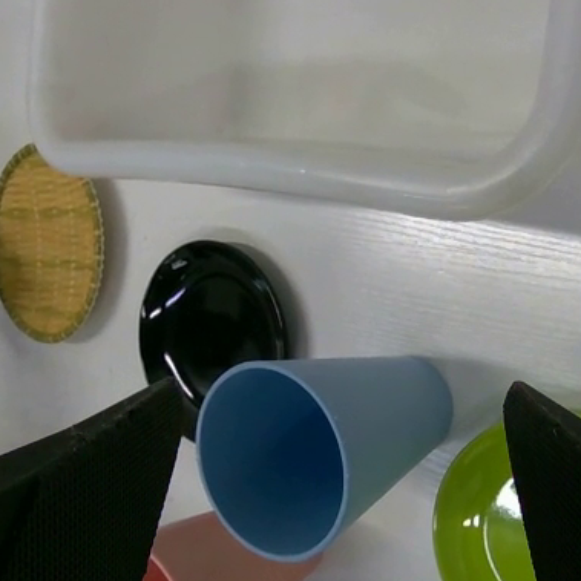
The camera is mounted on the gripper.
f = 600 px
Query: Which way, left or right, should the blue cup be dragged across the image to reach the plastic bin located at x=416, y=82?
Result: right
Query: Seen in the photo, is the lime plate located at x=480, y=537 positioned left or right of the black plate located at x=210, y=310?
Result: right
Query: Image-space vertical direction needed to move the blue cup onto the black plate located at x=210, y=310: up or down?
Result: up
